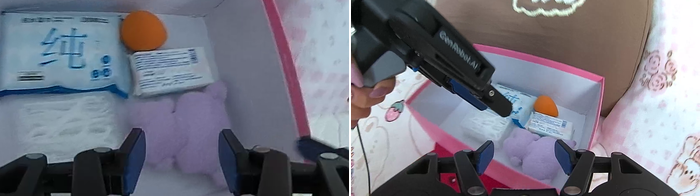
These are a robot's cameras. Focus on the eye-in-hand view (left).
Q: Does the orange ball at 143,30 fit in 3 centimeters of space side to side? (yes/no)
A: No.
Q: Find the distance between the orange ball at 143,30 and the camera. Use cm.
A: 29.4 centimeters.
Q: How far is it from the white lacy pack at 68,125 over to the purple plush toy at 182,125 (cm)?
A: 10.0 centimeters.
